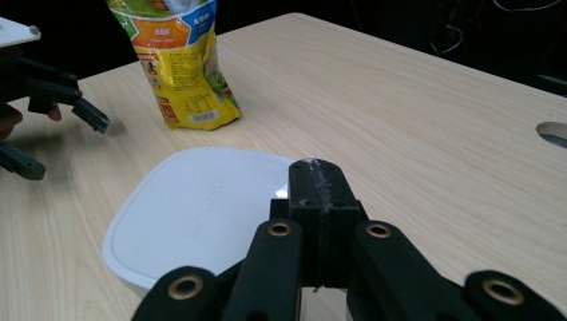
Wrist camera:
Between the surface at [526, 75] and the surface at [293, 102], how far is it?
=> Approximately 127.0 centimeters.
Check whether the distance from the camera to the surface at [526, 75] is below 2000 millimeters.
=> yes
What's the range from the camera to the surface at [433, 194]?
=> The surface at [433, 194] sits about 26.1 centimeters away.
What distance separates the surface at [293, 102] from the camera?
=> It's 38.6 centimeters away.
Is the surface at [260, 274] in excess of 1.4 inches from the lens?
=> yes
